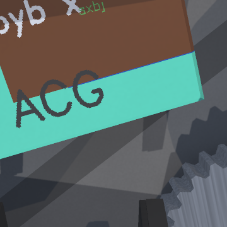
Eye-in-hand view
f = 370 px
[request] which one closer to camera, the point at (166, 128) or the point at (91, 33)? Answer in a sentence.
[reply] The point at (91, 33) is closer.
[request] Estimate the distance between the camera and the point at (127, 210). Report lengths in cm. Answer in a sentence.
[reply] It's roughly 13.1 cm from the lens.
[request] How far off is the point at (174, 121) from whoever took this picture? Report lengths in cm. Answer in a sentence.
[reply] That's 12.4 cm.
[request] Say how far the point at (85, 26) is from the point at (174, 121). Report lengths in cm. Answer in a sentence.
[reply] I'd say 7.0 cm.
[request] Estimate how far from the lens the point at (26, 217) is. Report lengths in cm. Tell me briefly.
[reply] 12.8 cm, roughly.
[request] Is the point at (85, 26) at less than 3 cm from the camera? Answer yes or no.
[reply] No
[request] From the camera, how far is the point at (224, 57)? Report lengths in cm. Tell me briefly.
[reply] Somewhere near 12.0 cm.
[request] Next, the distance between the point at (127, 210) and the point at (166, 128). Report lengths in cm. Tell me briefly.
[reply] ~3.3 cm
